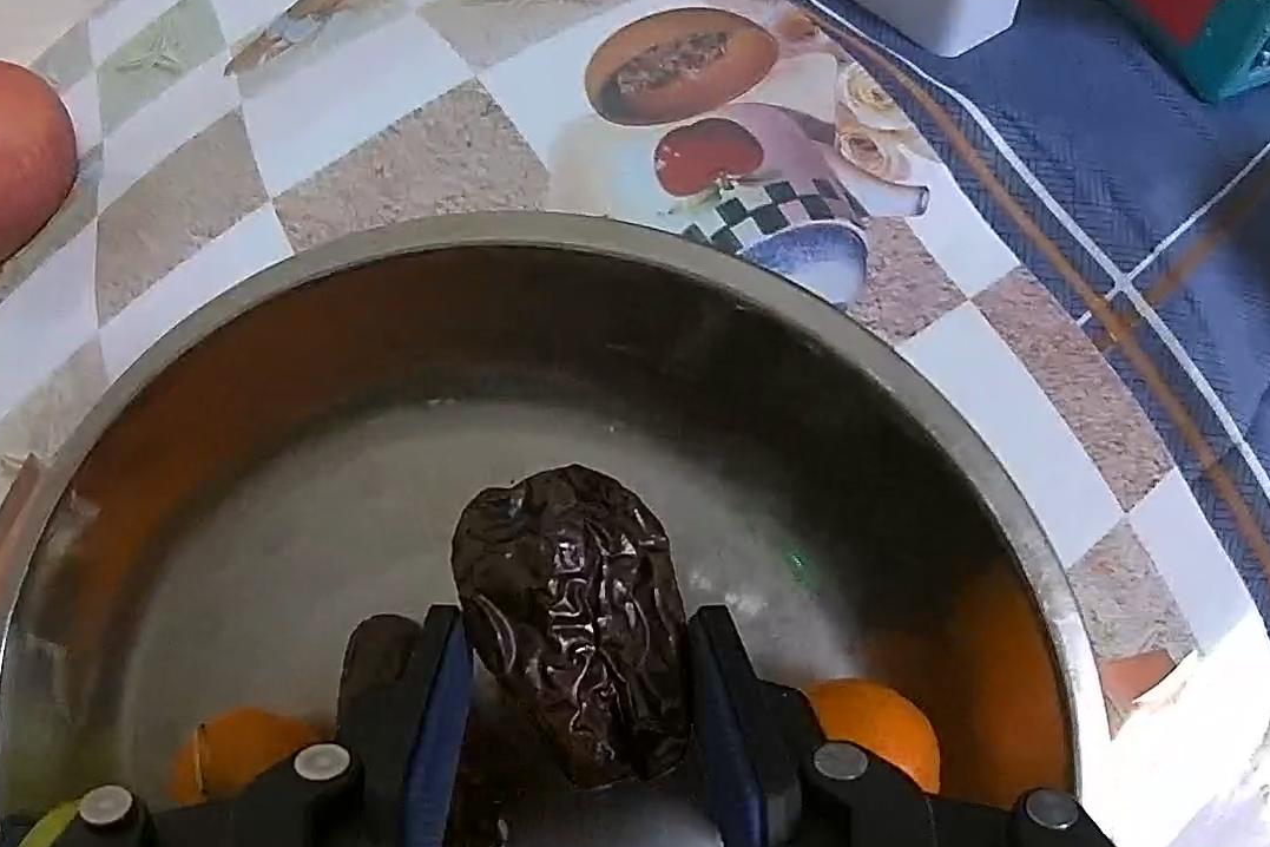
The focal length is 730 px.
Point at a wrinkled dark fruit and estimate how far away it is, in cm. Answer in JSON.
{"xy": [558, 559], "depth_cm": 10.7}
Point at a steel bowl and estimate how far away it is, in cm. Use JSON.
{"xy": [269, 485], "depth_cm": 15.7}
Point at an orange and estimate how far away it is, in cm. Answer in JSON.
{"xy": [866, 714], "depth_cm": 10.1}
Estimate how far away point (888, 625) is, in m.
0.122
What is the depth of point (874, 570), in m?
0.124
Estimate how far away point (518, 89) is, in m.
0.176
